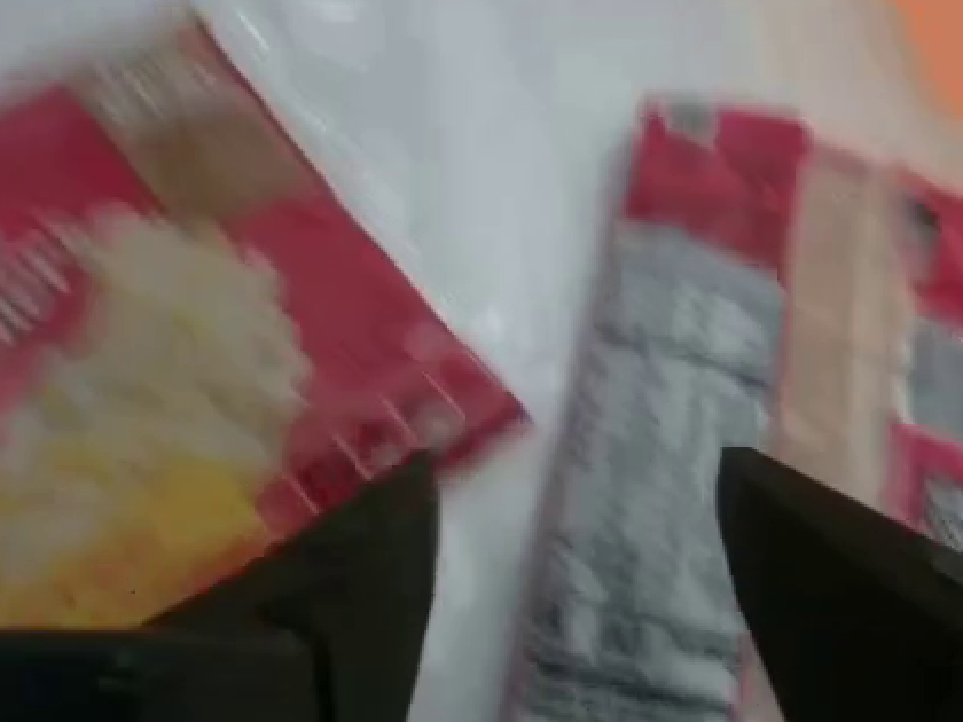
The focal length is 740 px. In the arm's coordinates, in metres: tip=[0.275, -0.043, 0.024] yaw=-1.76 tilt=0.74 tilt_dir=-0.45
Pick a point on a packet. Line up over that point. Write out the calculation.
Packet: at (113, 356)
Where the gripper would land: (523, 506)
Gap right in the image ≈ -0.070 m
Gap up in the image ≈ 0.018 m
Image right, in the arm's axes = (cos(yaw), sin(yaw)) = (cos(-1.76), sin(-1.76)) = (-0.188, -0.982)
Image up, in the arm's axes = (-sin(yaw), cos(yaw)) = (0.982, -0.188)
Move = gap right × image right + gap up × image up = -0.070 × (-0.188, -0.982) + 0.018 × (0.982, -0.188) = (0.031, 0.065) m
Target = tip + move = (0.275, -0.043) + (0.031, 0.065) = (0.306, 0.022) m
Length of the move = √(0.031² + 0.065²) = 0.072 m
Lined up already (within 0.02 m)? 0.072 ≥ 0.02, so no
